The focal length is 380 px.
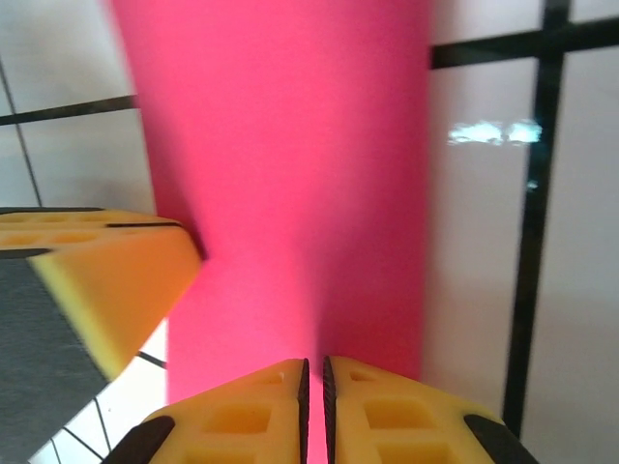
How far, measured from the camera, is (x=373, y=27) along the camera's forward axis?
6.8cm

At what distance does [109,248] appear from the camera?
0.301ft

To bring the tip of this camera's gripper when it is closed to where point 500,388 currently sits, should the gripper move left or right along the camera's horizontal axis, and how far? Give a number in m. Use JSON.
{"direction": "right", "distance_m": 0.037}

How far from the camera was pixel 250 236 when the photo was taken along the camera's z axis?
101 mm

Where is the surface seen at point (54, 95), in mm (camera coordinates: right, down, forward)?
(-96, -53, 142)

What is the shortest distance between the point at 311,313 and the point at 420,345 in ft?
0.089

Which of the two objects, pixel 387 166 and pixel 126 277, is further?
pixel 126 277

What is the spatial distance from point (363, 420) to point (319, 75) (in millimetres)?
64

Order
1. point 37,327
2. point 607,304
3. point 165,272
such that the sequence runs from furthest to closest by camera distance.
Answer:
point 165,272, point 37,327, point 607,304

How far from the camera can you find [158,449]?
5.6cm

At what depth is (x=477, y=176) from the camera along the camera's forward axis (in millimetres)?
68

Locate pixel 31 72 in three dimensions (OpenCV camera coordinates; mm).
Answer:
(-108, -64, 147)

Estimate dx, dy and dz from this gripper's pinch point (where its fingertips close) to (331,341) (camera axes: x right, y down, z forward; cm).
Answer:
(0.3, -0.8, 0.1)

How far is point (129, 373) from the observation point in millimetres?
176

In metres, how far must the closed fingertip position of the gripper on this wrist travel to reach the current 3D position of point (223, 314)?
0.039

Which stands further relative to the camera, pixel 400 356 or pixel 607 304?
pixel 400 356

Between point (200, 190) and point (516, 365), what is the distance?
8.7cm

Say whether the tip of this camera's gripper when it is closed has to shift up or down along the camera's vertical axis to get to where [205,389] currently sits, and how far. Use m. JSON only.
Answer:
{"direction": "down", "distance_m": 0.021}

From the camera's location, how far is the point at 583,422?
0.070 meters

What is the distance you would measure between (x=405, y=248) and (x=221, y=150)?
0.053 meters

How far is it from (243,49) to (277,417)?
0.249 ft

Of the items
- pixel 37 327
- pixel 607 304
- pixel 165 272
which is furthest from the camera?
pixel 165 272

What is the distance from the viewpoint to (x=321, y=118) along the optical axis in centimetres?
7.8

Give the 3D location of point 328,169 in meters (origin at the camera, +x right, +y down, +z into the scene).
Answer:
(0.004, -0.014, 0.081)

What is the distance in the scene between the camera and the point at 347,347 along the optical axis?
0.301ft

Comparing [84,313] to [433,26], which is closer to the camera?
[433,26]
